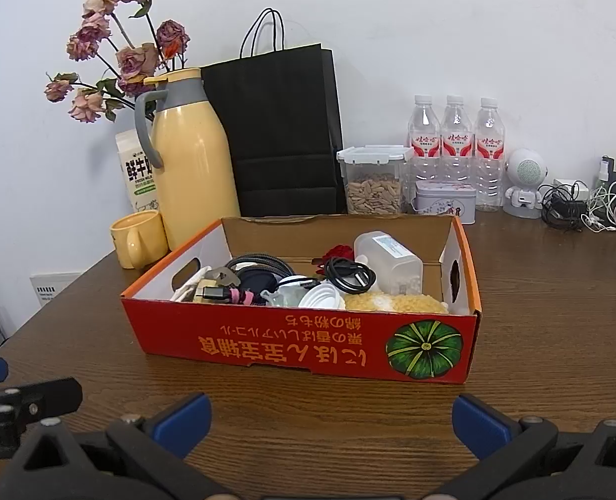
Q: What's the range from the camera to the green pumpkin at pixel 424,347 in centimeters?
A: Around 26cm.
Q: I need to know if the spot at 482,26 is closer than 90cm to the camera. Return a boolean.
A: True
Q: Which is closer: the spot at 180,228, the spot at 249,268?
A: The spot at 249,268.
